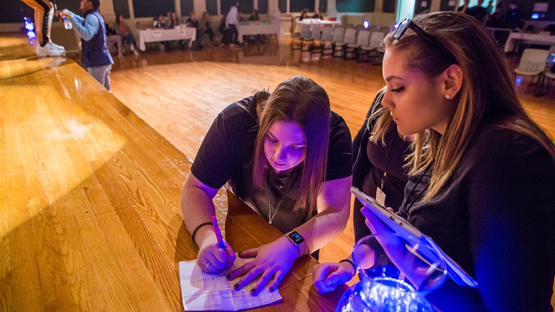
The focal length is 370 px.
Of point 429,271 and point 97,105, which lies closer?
point 429,271

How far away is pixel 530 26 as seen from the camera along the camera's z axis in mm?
9625

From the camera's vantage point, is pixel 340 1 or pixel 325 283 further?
pixel 340 1

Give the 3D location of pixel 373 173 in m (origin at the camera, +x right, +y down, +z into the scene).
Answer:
(0.42, 0.08, 1.63)

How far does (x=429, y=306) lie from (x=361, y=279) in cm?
16

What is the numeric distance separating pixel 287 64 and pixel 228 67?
1.40 meters

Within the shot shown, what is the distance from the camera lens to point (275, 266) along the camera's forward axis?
3.51ft

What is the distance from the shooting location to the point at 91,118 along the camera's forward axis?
2715mm

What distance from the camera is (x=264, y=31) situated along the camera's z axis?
11.8m

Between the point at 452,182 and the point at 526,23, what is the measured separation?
38.3 ft

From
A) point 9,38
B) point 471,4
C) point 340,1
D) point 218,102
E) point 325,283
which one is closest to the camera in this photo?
point 325,283

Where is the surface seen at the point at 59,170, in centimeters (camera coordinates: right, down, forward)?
(-109, 7, 185)

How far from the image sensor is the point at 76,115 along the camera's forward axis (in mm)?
2814

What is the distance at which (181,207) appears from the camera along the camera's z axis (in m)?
1.40

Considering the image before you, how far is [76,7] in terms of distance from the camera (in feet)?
34.9

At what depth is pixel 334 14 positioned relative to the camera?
1438 cm

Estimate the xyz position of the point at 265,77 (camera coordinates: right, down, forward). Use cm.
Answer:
(-24, -160, 748)

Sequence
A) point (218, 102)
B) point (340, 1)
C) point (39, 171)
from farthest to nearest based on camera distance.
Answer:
1. point (340, 1)
2. point (218, 102)
3. point (39, 171)

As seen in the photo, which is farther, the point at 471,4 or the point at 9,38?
the point at 471,4

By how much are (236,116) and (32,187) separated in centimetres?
108

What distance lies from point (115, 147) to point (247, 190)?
1075mm

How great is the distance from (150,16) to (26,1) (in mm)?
7447

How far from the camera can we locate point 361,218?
5.39ft
